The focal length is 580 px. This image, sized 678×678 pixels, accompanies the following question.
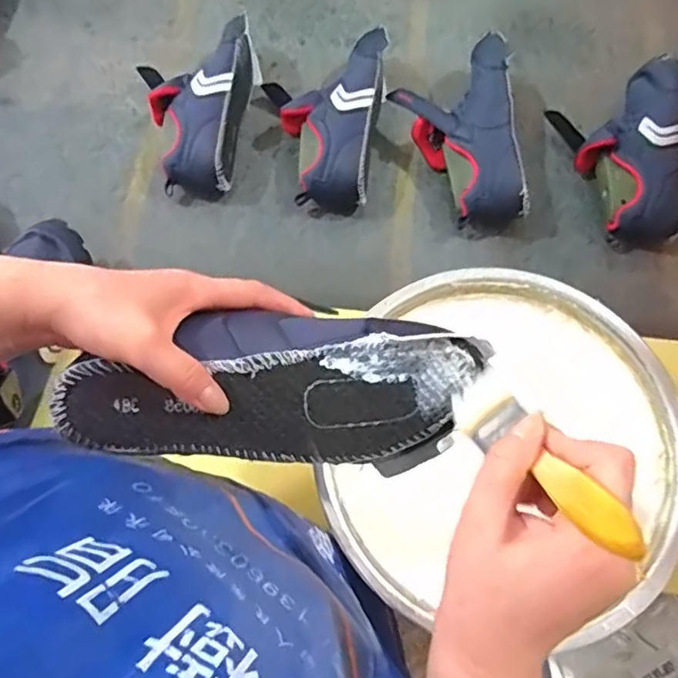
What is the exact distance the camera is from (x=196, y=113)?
73.4 centimetres

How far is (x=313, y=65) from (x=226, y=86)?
0.188 meters

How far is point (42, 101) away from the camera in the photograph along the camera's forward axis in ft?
2.669

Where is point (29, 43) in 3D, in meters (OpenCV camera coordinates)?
(-0.454, -0.434, 0.846)

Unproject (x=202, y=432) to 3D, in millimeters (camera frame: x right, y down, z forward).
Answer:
(-84, 57, 353)

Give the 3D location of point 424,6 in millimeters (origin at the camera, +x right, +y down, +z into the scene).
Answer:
(132, -515, 892)

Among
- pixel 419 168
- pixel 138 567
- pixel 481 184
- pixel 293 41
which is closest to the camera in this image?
pixel 138 567

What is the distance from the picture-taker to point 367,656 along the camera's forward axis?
387 mm

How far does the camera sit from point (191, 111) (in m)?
0.739

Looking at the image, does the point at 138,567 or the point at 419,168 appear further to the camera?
the point at 419,168

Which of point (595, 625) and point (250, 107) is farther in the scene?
point (250, 107)

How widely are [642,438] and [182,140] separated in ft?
2.061

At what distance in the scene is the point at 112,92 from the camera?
0.818 m

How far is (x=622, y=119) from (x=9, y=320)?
0.780m

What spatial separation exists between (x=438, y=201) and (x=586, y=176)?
0.694 ft

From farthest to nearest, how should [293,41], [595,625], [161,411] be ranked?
1. [293,41]
2. [595,625]
3. [161,411]

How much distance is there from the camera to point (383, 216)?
771 millimetres

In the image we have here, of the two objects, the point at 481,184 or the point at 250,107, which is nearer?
the point at 481,184

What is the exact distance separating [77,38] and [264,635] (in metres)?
0.907

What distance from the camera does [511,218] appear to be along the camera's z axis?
0.756 m

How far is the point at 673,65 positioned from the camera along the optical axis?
0.759m

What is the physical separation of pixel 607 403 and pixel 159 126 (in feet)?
2.151

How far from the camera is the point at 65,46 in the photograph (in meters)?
0.847
